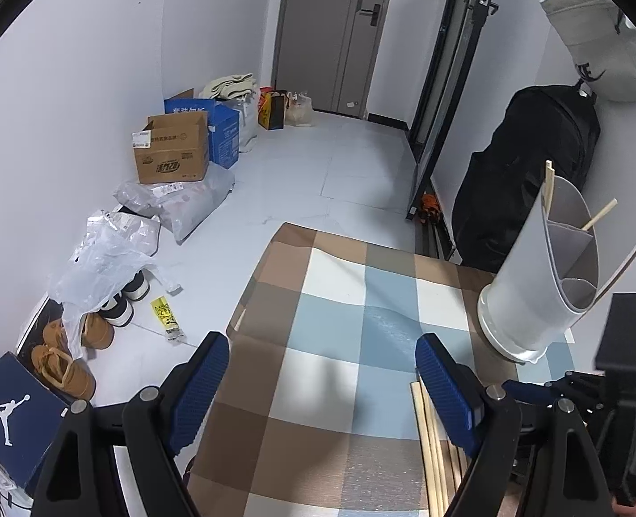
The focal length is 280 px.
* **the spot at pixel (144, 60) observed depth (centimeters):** 67.3
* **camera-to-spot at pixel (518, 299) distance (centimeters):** 21.1
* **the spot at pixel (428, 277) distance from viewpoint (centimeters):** 31.4
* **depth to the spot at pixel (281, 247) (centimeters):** 30.8
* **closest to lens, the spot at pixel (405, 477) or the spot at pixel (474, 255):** spot at pixel (405, 477)
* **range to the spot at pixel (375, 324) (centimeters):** 25.5
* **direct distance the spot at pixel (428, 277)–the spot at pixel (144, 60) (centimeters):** 115.5
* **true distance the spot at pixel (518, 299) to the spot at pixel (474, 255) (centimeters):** 35.5
